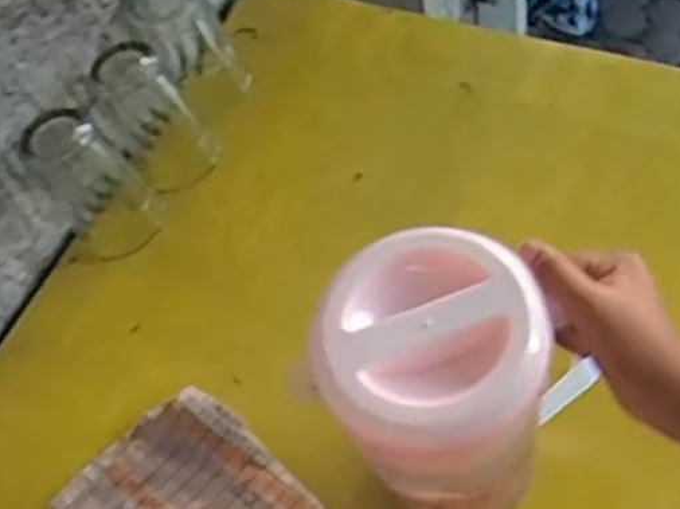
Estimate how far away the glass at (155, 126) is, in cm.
80.7
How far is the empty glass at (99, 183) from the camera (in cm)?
77.5
